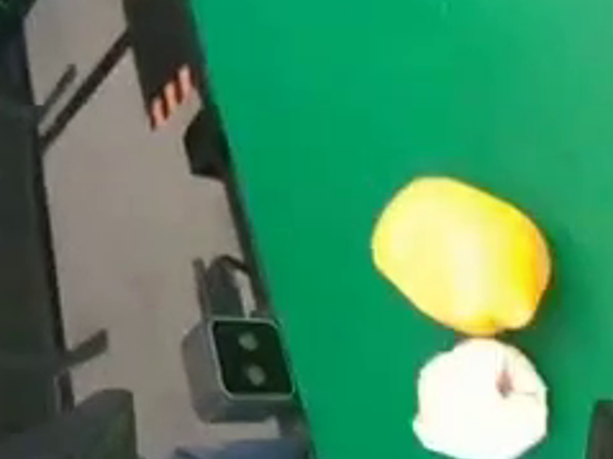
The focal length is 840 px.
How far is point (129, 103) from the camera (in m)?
2.269
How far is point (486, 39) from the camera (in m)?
0.350
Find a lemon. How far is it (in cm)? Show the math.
Location: (457, 250)
Edges: (381, 216), (539, 295)
Size in the image = √((539 - 381)² + (295 - 216)²) = 177 px
Actual size ≈ 6.6 cm
Depth = focal length · actual size / size in the image = 840 · 6.6 / 177 = 31.3 cm
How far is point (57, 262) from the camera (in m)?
2.486
